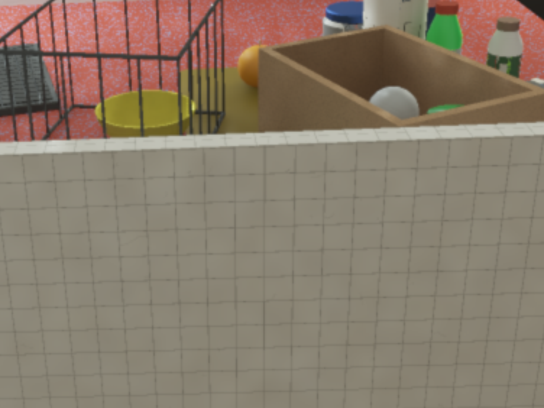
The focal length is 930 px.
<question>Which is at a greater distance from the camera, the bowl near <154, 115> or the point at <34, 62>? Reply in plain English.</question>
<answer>Between the point at <34, 62> and the bowl near <154, 115>, the one that lies farther from the camera is the point at <34, 62>.</answer>
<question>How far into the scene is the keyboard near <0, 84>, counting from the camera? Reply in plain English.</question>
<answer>The image puts the keyboard near <0, 84> at a depth of 4.5ft.</answer>
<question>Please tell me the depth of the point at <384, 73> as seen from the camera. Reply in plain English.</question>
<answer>The range from the camera to the point at <384, 73> is 4.3ft.</answer>
